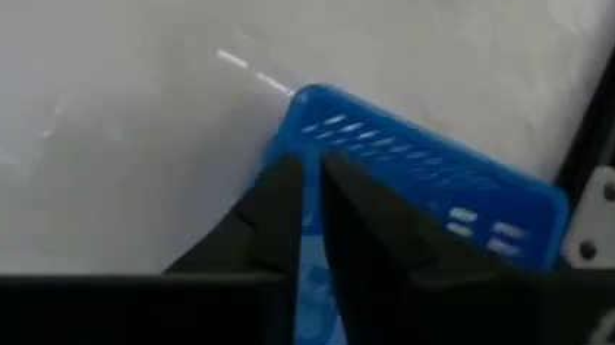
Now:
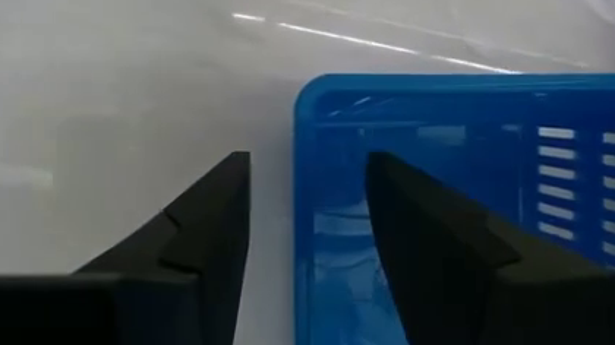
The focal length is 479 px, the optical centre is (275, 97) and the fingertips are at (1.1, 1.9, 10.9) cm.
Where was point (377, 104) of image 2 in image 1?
[342, 129]
